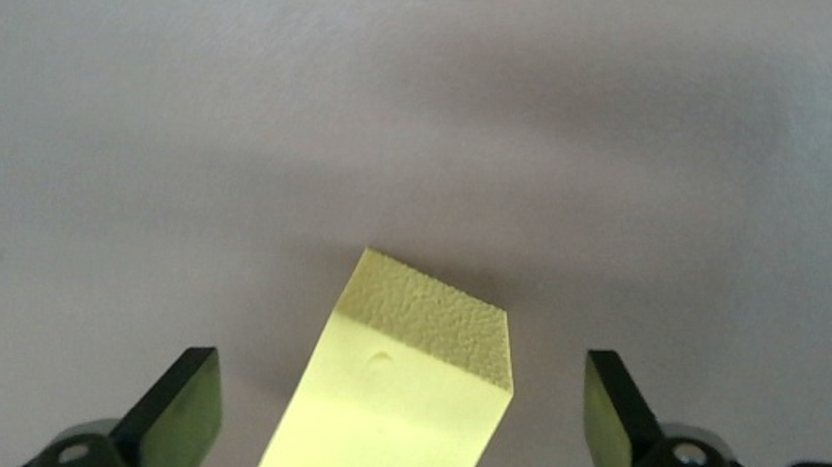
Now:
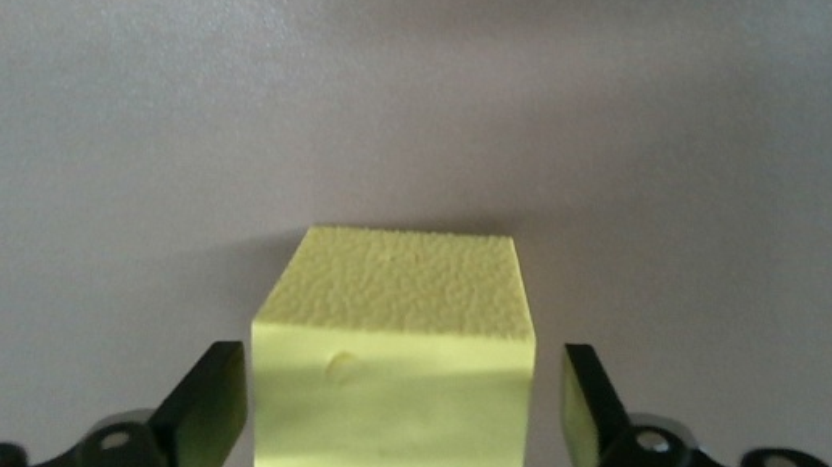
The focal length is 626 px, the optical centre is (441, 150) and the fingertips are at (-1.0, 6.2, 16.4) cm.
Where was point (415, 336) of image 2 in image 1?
[436, 360]
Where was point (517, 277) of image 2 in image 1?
[506, 343]
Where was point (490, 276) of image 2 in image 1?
[488, 335]
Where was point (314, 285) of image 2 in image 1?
[371, 297]
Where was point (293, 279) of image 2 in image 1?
[357, 287]
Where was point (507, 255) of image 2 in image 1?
[501, 324]
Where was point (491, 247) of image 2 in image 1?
[491, 313]
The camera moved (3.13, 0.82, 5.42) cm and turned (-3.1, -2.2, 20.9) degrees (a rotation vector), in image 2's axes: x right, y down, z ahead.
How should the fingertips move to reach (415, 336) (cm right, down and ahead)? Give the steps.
In image 1: (436, 360)
Lens distortion: small
Without the rotation = (436, 360) rotated by (3.1, 2.2, -20.9) degrees = (528, 308)
Shift in x = 528 − 415 = 113 px
Pixels from centre = 528 − 441 = 87 px
Depth = (focal length × move right − pixels from centre × move ahead) ÷ shift = (626 × 3.13 − 87 × 5.42) ÷ 113 = (1959.38 − 471.54) ÷ 113 = 1487.84 ÷ 113 = 13.2 cm
Right of the camera = (x − centre x) × depth ÷ focal length = (415 − 441) × 13.2 ÷ 626 = -0.5 cm
Down from the camera = (y − centre y) × depth ÷ focal length = (336 − 150) × 13.2 ÷ 626 = 3.9 cm
Offset = (right, down, depth) − fingertips = (-0.5, 3.9, 13.2) − (-1.0, 6.2, 16.4) = (0.5, -2.3, -3.2) cm
Between the fingers? no
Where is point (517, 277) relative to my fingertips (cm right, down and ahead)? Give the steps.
In image 1: (506, 343)
Lens distortion: small
Without the rotation = (506, 343) rotated by (3.1, 2.2, -20.9) degrees = (587, 269)
Shift in x = 587 − 517 = 70 px
Pixels from centre = 587 − 441 = 146 px
Depth = (focal length × move right − pixels from centre × move ahead) ÷ shift = (626 × 3.13 − 146 × 5.42) ÷ 70 = (1959.38 − 791.32) ÷ 70 = 1168.06 ÷ 70 = 16.7 cm
Right of the camera = (x − centre x) × depth ÷ focal length = (517 − 441) × 16.7 ÷ 626 = 2.0 cm
Down from the camera = (y − centre y) × depth ÷ focal length = (277 − 150) × 16.7 ÷ 626 = 3.4 cm
Offset = (right, down, depth) − fingertips = (2.0, 3.4, 16.7) − (-1.0, 6.2, 16.4) = (3.0, -2.8, 0.3) cm
Between the fingers? no
